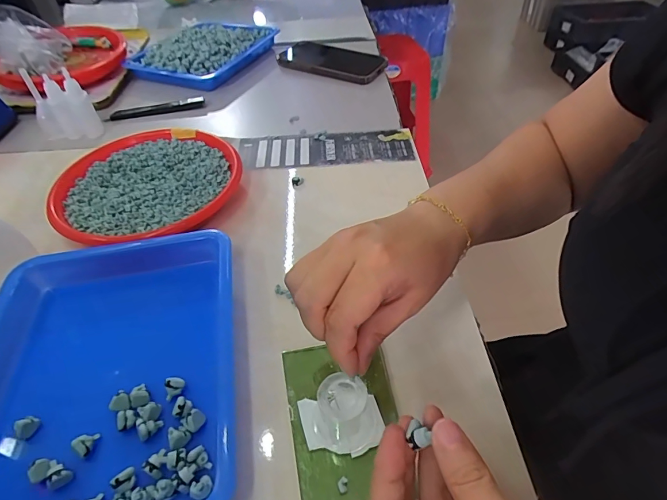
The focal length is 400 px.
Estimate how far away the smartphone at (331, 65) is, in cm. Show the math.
Edge pixels: (281, 52), (382, 72)
Physical size parallel to the image plane ≈ 16.0 cm
Size in the image = √((382 - 281)² + (72 - 52)²) = 103 px
Depth = focal length × physical size / size in the image = 400 × 16.0 / 103 = 62.1 cm
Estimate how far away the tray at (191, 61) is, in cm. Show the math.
Edge pixels: (124, 64), (278, 30)
Physical size parallel to the image plane ≈ 24.7 cm
Size in the image = √((278 - 124)² + (64 - 30)²) = 158 px
Depth = focal length × physical size / size in the image = 400 × 24.7 / 158 = 62.5 cm
